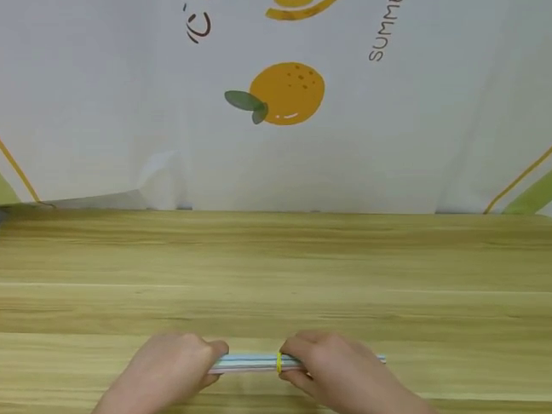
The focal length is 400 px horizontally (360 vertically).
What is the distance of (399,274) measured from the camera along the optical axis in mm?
649

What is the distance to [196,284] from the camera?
0.602 metres

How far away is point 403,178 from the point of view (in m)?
0.710

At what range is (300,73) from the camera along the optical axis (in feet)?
1.637

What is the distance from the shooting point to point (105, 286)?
0.584 meters

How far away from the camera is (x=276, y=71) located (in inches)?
19.30

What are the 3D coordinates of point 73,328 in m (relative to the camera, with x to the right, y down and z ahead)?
(-0.285, 0.190, 0.531)

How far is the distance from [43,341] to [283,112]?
47.7 centimetres

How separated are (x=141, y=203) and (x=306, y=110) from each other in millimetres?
335

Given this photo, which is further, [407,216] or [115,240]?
[407,216]

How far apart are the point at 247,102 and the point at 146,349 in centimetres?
35.1

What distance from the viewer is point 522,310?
611 mm

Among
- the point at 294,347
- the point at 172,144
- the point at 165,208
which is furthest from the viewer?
the point at 165,208

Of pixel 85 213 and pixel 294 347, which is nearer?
pixel 294 347

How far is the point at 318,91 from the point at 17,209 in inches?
21.99

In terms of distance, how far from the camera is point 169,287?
1.955ft

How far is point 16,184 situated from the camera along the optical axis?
576mm

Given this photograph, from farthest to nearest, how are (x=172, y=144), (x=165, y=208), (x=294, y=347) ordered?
(x=165, y=208) > (x=172, y=144) > (x=294, y=347)

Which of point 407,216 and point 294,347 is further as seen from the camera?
point 407,216

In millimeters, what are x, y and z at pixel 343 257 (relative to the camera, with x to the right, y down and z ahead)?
(109, 92, 672)

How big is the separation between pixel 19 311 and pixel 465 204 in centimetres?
76.2

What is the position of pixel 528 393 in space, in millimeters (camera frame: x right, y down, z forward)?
(301, 249, 512)

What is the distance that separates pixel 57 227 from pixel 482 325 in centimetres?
67.6
